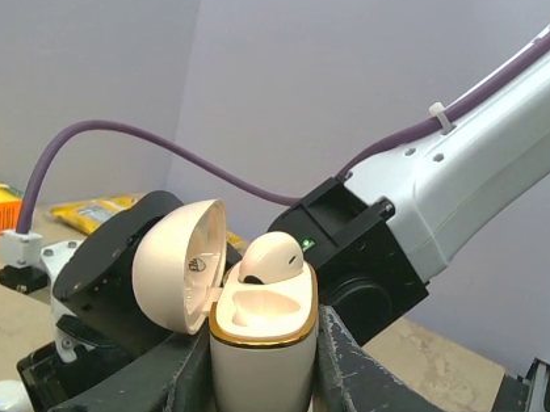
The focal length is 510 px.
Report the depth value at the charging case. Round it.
Somewhere near 10 centimetres.
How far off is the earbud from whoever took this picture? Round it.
12 centimetres from the camera.
